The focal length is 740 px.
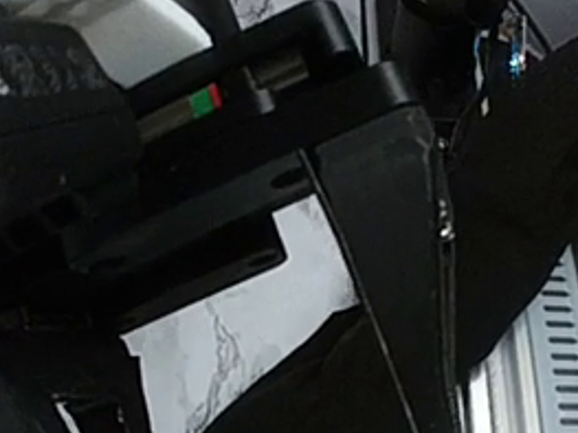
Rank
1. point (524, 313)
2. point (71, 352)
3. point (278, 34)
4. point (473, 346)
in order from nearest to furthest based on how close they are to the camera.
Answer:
point (278, 34) → point (71, 352) → point (473, 346) → point (524, 313)

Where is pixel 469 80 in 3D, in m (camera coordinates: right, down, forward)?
(0.122, -0.095, 0.496)

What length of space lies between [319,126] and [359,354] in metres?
0.236

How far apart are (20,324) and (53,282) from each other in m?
0.015

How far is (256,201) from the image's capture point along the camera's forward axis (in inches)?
5.82

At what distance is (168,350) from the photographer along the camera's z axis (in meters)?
0.401

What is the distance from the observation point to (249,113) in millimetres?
137

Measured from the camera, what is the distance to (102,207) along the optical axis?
140mm

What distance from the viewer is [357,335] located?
1.173 ft

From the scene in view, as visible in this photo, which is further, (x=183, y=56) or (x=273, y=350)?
(x=273, y=350)

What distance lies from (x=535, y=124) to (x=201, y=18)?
0.302 metres

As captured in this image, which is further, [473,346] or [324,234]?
[324,234]

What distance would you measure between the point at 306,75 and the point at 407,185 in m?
0.032

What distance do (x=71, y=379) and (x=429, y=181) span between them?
9.2 centimetres

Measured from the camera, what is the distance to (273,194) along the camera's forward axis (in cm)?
14.8

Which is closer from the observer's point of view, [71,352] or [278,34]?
[278,34]

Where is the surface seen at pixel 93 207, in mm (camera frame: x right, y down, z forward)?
(-38, -2, 140)

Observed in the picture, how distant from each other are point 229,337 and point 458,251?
0.446 feet

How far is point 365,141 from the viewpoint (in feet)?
0.424

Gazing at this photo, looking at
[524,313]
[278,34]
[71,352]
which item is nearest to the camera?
[278,34]

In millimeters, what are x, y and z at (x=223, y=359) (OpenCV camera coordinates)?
(-36, 77, 399)

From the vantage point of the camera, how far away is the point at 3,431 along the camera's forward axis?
5.50 inches

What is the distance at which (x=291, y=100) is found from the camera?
0.448 ft
